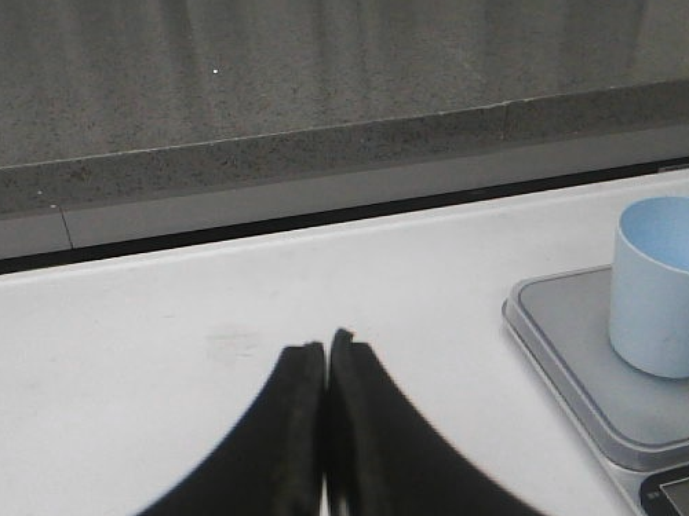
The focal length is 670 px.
Prompt: What's the camera's distance to the spot at pixel <265, 273>? Report lengths in mm. Return JSON.
Response: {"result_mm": 543}

Prompt: What is the distance between the camera and the spot at pixel <8, 416>? Report lengths in mm. Return JSON.
Response: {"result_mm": 430}

Prompt: From where this photo was taken, how far away is the spot at pixel <680, 508>? Report lengths in mm. Return JSON.
Response: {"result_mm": 344}

